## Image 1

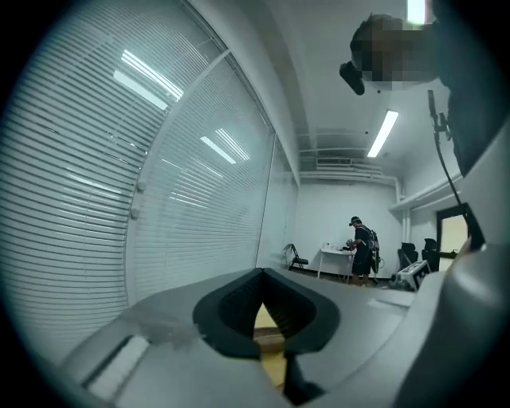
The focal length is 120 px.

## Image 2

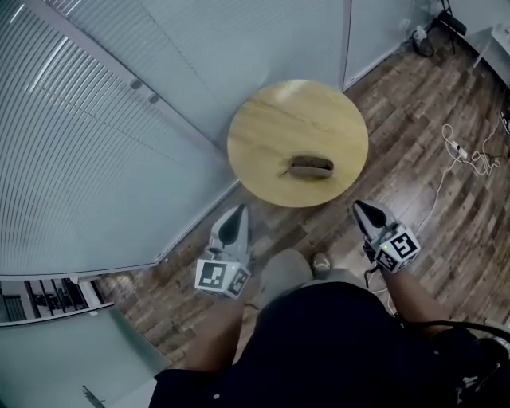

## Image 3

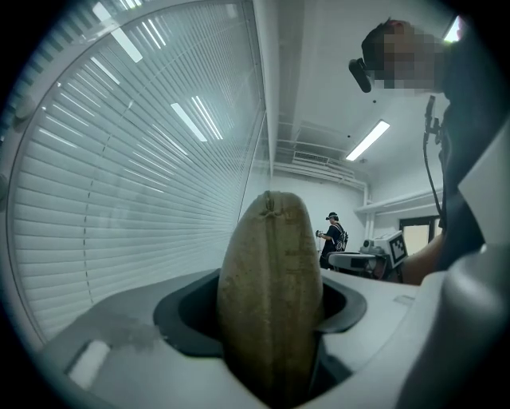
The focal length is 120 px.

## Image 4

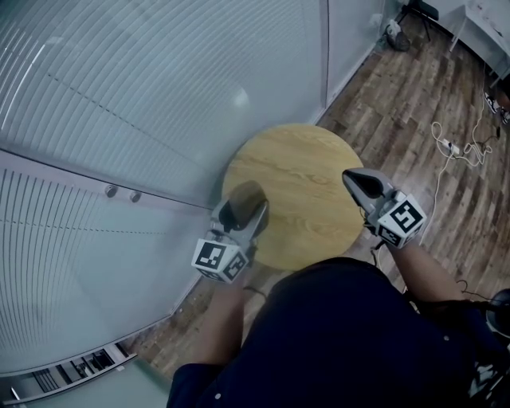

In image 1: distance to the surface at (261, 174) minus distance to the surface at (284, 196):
-0.8 m
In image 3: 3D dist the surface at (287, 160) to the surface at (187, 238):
3.4 m
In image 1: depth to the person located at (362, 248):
1.9 m
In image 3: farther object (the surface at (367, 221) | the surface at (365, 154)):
the surface at (367, 221)
